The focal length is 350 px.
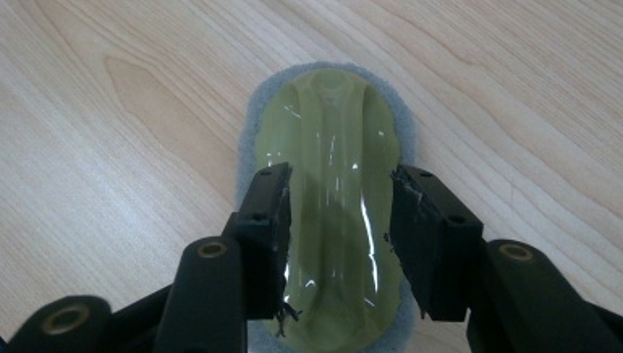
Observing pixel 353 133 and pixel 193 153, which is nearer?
pixel 353 133

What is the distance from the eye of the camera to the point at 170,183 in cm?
17.4

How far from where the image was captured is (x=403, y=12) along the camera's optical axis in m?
0.194

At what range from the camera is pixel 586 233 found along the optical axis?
0.568ft

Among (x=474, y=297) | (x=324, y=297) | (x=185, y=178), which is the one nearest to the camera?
(x=474, y=297)

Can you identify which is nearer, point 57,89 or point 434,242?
point 434,242

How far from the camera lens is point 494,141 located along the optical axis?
18.1 centimetres

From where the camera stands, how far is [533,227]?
173 mm

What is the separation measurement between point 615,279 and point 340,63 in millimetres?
171

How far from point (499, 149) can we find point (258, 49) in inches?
5.37

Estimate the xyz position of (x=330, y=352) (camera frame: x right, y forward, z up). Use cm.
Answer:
(0.7, 13.0, -6.5)

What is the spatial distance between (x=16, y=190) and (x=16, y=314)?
6.0cm

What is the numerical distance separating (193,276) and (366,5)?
18.1 cm

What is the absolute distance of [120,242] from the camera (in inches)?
6.62

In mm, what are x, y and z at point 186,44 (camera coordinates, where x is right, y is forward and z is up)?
(-67, 189, 71)

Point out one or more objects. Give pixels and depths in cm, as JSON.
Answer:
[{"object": "scrubber", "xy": [329, 128], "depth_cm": 13.6}]

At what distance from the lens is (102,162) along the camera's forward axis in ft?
0.576

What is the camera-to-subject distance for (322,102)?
0.463ft
